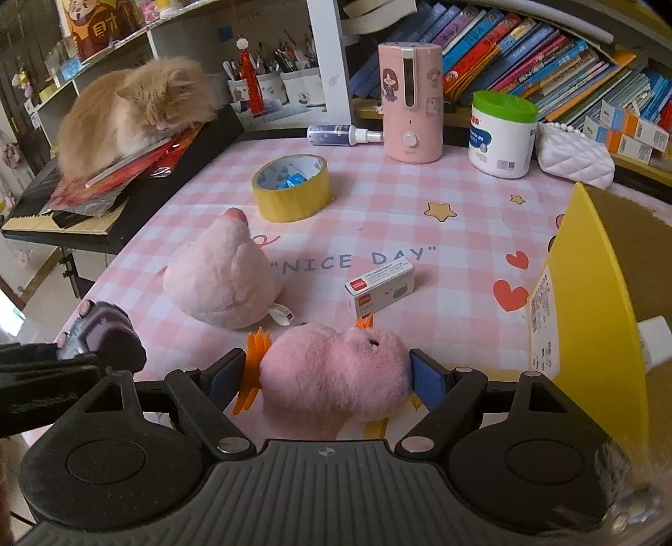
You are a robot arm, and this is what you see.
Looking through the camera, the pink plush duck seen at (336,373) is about 0.113 m away.
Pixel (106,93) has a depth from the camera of 0.413 m.
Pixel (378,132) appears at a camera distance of 0.428 m.
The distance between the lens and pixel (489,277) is 0.249 m.
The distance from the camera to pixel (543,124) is 0.334 m.
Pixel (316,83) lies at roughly 0.572 m from the camera.
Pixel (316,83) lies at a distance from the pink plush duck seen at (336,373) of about 0.640 m.
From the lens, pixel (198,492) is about 0.042 m away.
